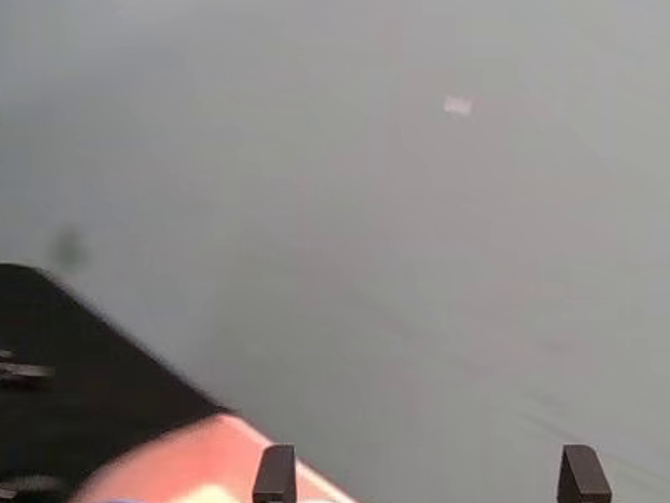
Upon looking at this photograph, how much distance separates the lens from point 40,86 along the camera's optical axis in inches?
33.50

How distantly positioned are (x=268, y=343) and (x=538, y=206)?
31.0 centimetres

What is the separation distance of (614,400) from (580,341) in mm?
46

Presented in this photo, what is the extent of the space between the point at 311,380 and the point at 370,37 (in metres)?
0.310

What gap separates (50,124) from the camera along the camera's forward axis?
848mm

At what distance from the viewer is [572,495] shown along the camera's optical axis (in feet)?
0.499

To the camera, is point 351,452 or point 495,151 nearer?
point 495,151

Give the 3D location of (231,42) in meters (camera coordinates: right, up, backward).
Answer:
(-0.096, 0.197, -0.633)

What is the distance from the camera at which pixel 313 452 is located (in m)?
0.629

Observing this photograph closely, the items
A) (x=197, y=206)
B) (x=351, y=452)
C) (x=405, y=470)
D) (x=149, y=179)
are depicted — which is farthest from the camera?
(x=149, y=179)

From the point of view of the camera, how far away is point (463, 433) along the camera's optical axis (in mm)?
521

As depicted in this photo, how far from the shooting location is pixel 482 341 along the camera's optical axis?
0.502 metres

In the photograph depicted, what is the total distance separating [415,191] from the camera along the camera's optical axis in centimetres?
52.4

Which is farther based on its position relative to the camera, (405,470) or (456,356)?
(405,470)

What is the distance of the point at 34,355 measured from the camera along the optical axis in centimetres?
71.2

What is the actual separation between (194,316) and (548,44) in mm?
457

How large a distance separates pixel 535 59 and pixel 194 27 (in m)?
0.361

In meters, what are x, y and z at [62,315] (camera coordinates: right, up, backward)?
(-0.316, -0.074, -0.800)

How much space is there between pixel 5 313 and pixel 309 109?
445mm

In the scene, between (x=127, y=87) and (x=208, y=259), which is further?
(x=127, y=87)

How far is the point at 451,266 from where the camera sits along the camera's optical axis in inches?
20.09

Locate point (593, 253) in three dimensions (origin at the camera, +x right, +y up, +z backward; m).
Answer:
(0.178, -0.001, -0.438)

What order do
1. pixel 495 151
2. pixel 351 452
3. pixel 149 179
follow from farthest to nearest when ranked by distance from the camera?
1. pixel 149 179
2. pixel 351 452
3. pixel 495 151
